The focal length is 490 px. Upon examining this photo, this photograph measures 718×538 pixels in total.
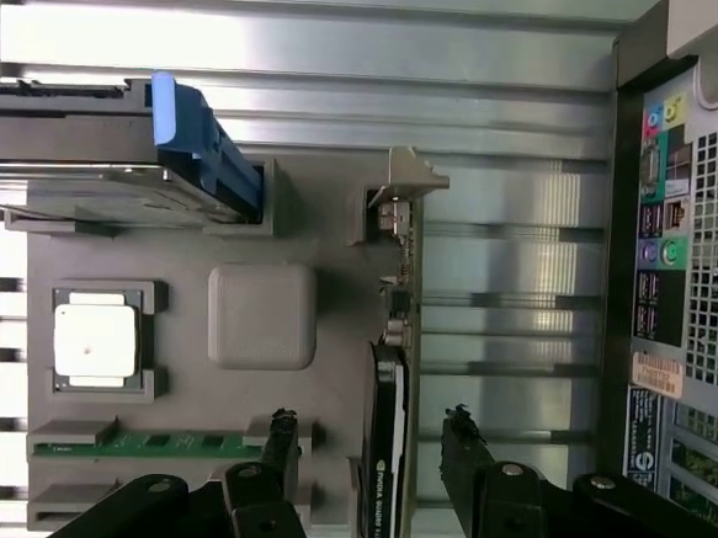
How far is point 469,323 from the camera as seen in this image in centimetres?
28.0

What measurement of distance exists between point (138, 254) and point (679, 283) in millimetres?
277

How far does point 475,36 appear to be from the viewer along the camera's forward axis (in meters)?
0.279

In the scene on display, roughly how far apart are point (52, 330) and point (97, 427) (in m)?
0.059

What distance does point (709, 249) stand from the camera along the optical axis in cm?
21.6

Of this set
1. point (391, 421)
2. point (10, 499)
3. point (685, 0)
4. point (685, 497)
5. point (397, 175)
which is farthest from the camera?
point (10, 499)

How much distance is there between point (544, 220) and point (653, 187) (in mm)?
56

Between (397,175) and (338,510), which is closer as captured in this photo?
(397,175)

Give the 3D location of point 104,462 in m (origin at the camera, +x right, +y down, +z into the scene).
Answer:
(-0.142, 0.107, 0.261)

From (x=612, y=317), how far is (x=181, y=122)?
0.807 ft

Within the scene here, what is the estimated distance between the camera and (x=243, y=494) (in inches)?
3.68

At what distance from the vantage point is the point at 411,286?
7.80 inches

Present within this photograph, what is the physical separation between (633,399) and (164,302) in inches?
10.40

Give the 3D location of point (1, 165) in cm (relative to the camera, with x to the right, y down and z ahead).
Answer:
(-8.8, -2.6, 11.8)

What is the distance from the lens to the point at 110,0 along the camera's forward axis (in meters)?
0.273

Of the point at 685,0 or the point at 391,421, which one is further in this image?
the point at 685,0

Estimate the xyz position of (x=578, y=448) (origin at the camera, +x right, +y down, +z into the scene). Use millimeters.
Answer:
(129, 106, 282)

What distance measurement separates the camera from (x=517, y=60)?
0.280 m

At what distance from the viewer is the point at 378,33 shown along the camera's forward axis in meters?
0.277

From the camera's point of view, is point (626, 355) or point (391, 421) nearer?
point (391, 421)

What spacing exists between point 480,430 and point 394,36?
231mm

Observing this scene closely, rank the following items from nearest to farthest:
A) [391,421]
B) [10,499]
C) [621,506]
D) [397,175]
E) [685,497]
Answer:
[621,506], [397,175], [391,421], [685,497], [10,499]

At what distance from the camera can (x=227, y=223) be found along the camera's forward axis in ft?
0.752
